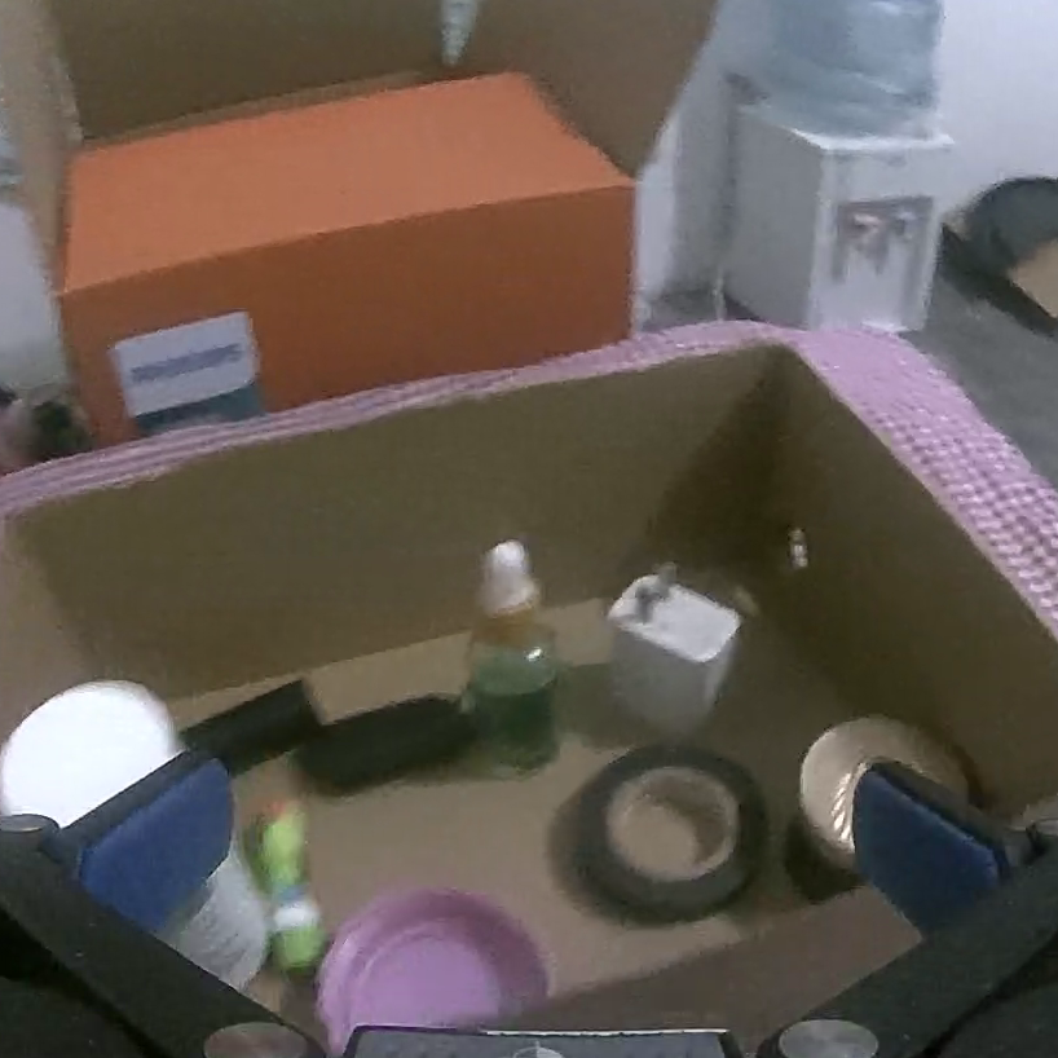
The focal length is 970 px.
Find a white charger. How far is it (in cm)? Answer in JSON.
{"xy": [669, 652], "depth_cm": 33.2}
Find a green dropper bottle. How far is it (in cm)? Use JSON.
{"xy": [512, 684], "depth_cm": 31.7}
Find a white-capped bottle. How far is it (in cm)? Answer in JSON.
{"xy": [86, 749], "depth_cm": 23.0}
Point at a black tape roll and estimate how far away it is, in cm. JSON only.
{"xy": [674, 831], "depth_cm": 32.6}
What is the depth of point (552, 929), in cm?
30.0
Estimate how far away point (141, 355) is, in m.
0.62
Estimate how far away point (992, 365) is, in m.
1.46
